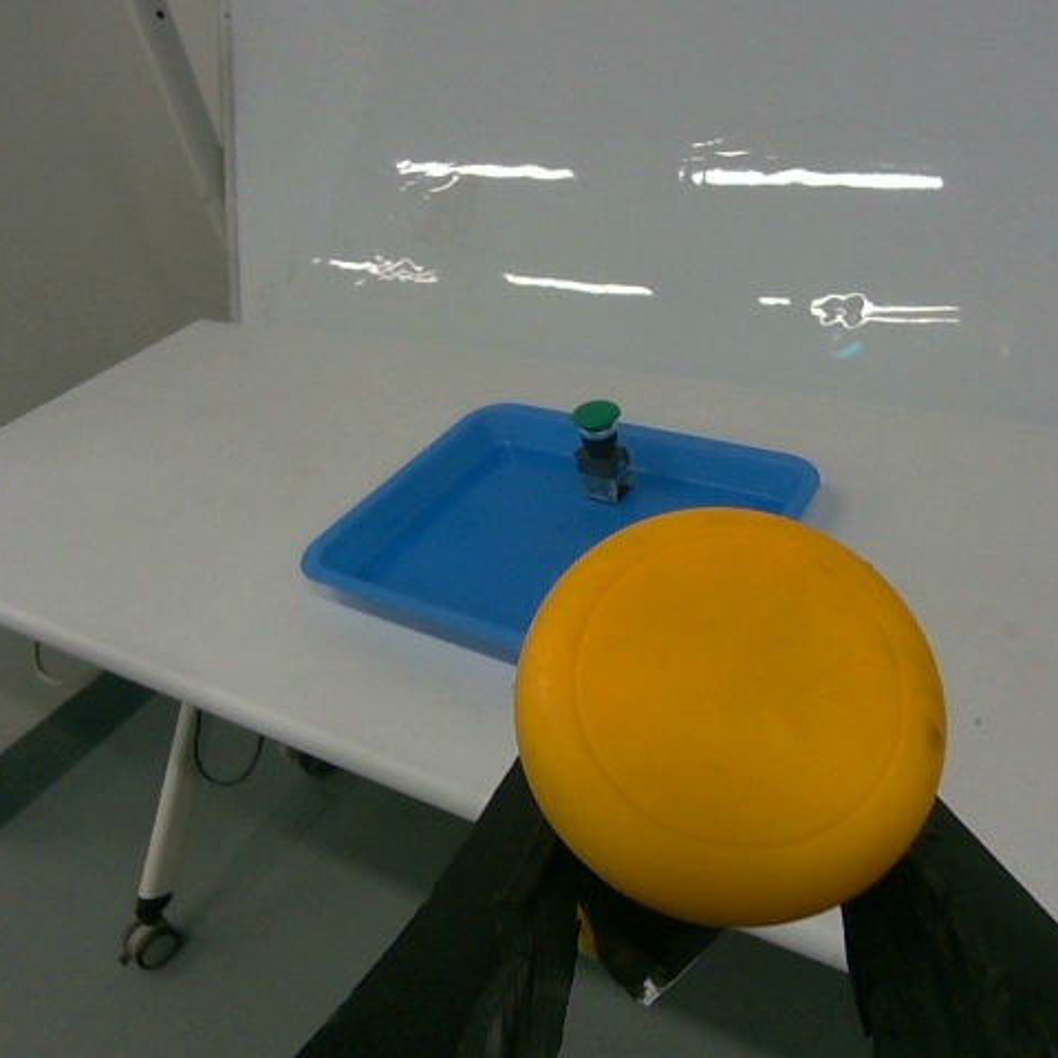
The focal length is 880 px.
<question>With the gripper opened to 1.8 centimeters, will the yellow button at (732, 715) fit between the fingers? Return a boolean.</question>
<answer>false</answer>
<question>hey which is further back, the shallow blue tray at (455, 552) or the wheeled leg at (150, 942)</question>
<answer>the wheeled leg</answer>
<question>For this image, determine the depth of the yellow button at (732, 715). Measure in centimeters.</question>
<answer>about 7.3 centimeters</answer>
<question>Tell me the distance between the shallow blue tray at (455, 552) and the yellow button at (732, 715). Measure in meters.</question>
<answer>about 0.623 meters</answer>
